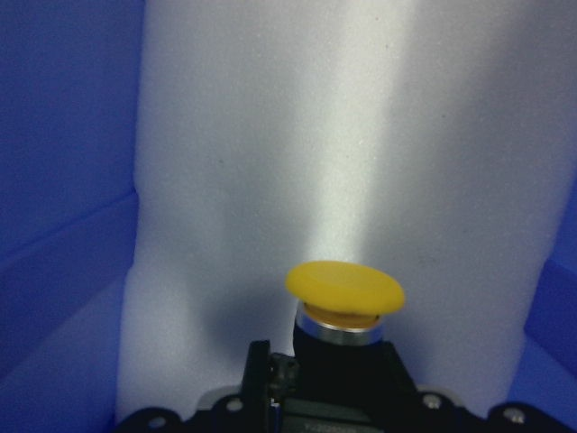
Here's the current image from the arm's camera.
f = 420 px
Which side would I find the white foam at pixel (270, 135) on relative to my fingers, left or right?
left
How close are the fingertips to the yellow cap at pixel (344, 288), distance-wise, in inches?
1.3
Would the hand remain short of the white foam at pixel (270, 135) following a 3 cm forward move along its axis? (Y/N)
N
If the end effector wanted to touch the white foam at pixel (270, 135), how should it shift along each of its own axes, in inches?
left 0.8; up 3.5; forward 0.6
